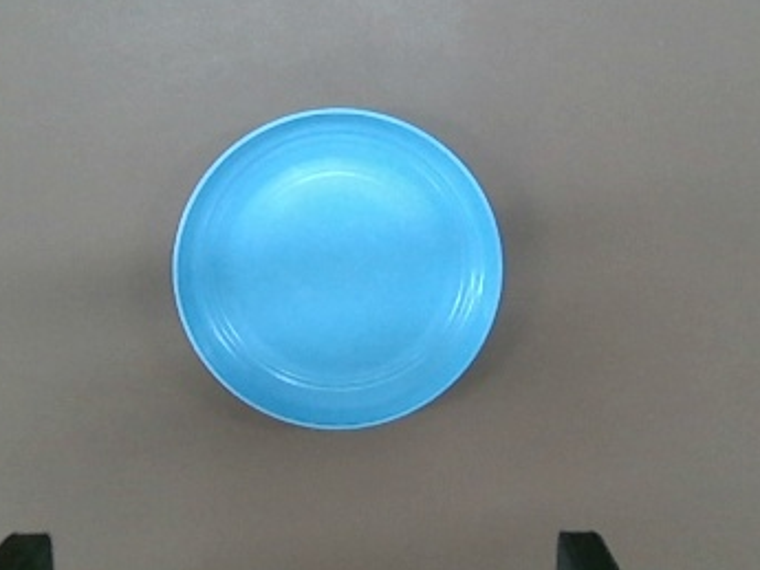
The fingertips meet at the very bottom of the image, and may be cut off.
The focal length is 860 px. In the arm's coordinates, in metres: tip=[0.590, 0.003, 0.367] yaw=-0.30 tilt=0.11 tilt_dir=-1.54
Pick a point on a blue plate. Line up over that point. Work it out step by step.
Blue plate: pixel (338, 247)
Spot straight below the gripper: (323, 219)
Error right in the image ≈ 0.008 m
Error up in the image ≈ -0.018 m
Image right, in the arm's axes = (cos(yaw), sin(yaw)) = (cos(-0.30), sin(-0.30)) = (0.955, -0.296)
Image up, in the arm's axes = (-sin(yaw), cos(yaw)) = (0.296, 0.955)
Move = error right × image right + error up × image up = 0.008 × (0.955, -0.296) + (-0.018) × (0.296, 0.955) = (0.002, -0.020) m
Goal = tip + move = (0.590, 0.003) + (0.002, -0.020) = (0.592, -0.017) m
Distance to move = √(0.002² + (-0.020)²) = 0.02010 m
Lined up before moving (within 0.02 m)? 0.02010 ≥ 0.02, so no
